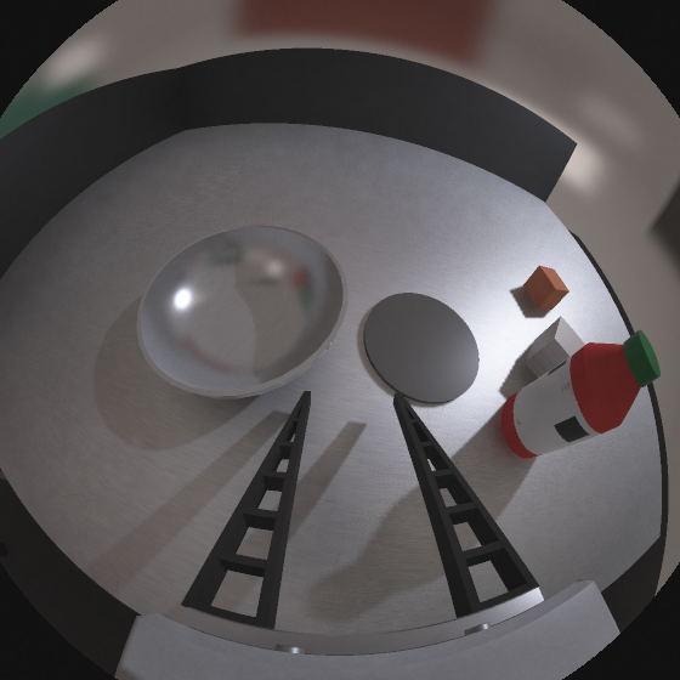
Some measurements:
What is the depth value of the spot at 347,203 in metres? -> 0.297 m
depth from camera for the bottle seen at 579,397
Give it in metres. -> 0.094 m
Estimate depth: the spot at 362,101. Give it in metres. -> 0.512 m
